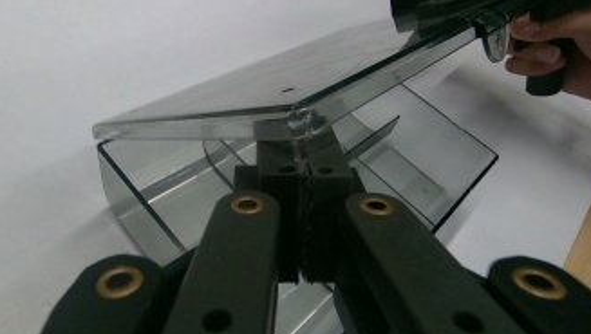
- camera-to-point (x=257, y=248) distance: 0.065 m.
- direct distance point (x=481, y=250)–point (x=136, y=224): 0.202 m.
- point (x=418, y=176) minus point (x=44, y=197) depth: 0.089 m.
